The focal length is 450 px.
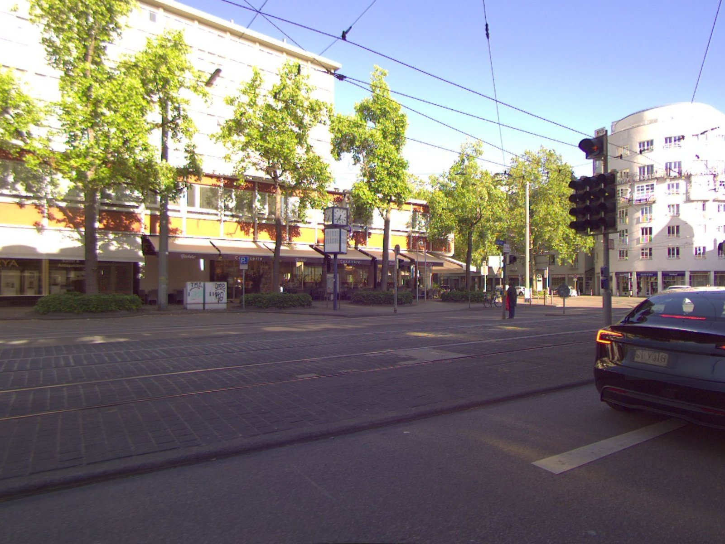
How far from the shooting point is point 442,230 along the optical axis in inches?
1582

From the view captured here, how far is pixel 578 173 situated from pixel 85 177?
18796 mm

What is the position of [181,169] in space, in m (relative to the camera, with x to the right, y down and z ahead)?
(-8.24, -4.49, 20.39)

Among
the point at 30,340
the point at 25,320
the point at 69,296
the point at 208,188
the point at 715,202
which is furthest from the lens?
the point at 715,202

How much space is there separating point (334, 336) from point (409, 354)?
3.00 metres

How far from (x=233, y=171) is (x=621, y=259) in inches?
2277

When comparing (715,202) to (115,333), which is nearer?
(115,333)

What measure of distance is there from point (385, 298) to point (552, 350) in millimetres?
19945

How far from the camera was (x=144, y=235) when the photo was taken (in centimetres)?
2709

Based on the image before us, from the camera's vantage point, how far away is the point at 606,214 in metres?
8.55

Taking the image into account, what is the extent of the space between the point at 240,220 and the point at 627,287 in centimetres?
5462

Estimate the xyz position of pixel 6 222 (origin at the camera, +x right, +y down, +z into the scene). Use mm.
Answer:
(-17668, -2342, 22269)

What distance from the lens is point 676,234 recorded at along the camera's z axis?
59.7m

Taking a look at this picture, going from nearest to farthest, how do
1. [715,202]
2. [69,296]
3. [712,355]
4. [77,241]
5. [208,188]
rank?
[712,355] → [69,296] → [77,241] → [208,188] → [715,202]

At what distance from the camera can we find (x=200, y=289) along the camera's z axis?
23.4 meters

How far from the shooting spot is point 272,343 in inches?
379

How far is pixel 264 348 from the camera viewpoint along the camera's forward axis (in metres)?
8.84

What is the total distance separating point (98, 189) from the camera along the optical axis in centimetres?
2458

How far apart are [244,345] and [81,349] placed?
10.2 feet

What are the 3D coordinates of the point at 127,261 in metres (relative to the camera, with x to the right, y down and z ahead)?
(-14.57, -0.63, 27.69)

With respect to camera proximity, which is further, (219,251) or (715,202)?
(715,202)

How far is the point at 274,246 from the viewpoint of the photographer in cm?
2610

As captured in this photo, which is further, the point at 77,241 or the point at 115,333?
the point at 77,241
